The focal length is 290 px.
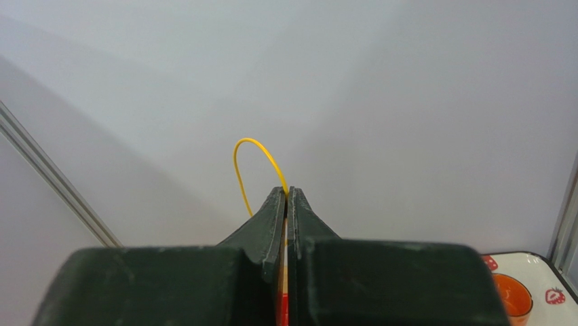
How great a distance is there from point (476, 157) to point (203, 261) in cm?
66.8

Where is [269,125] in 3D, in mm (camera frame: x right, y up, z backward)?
(-33, 74, -606)

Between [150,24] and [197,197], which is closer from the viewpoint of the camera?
[150,24]

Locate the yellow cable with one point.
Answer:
[237,170]

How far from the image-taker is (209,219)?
2.600 feet

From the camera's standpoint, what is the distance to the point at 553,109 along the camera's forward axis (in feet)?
1.656

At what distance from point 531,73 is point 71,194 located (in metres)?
1.085

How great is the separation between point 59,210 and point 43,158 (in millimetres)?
152

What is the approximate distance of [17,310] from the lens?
2.236 feet

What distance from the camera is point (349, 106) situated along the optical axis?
55.7 centimetres

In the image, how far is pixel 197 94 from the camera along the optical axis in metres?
0.587

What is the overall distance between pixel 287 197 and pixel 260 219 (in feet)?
0.093

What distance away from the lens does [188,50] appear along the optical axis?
537 mm

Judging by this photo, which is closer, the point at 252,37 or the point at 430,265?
the point at 430,265

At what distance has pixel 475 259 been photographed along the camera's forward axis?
34mm

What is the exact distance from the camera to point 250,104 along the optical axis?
58.4cm

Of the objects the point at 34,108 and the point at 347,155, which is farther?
the point at 34,108

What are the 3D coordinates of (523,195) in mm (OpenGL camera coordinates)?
(500, -73, -607)
